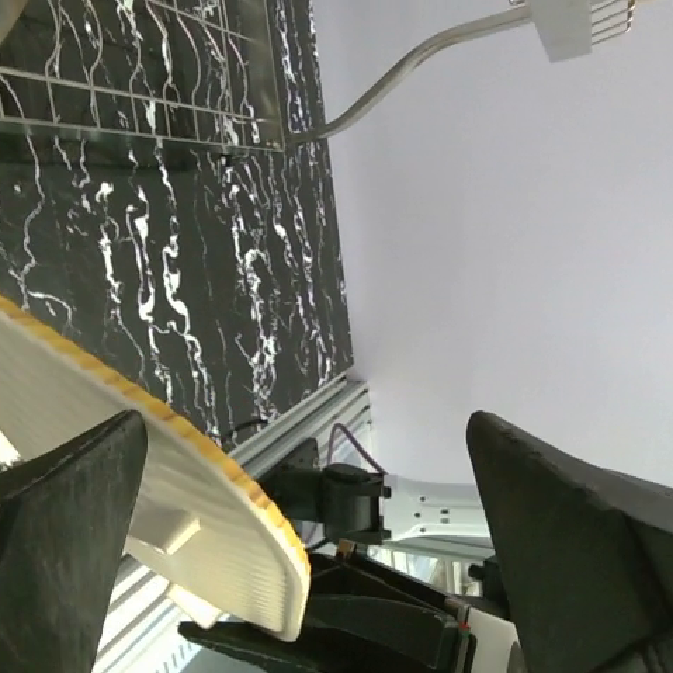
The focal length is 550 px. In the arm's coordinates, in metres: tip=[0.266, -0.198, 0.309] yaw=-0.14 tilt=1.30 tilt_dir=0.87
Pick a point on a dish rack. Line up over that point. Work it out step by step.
Dish rack: pixel (99, 69)
Going straight down, the gripper lands: left of the picture
Gap right in the picture ≈ 0.170 m
Gap up in the picture ≈ 0.273 m
Picture right, in the arm's axes = (cos(yaw), sin(yaw)) = (cos(-0.14), sin(-0.14)) = (0.990, -0.140)
Picture up, in the arm's axes = (-sin(yaw), cos(yaw)) = (0.140, 0.990)
Move = gap right · picture right + gap up · picture up = 0.170 · (0.990, -0.140) + 0.273 · (0.140, 0.990) = (0.207, 0.246) m
New position = tip + move = (0.266, -0.198) + (0.207, 0.246) = (0.473, 0.048) m
Length of the move = √(0.207² + 0.246²) = 0.322 m
Lined up before the move (within 0.02 m)? 0.322 ≥ 0.02, so no
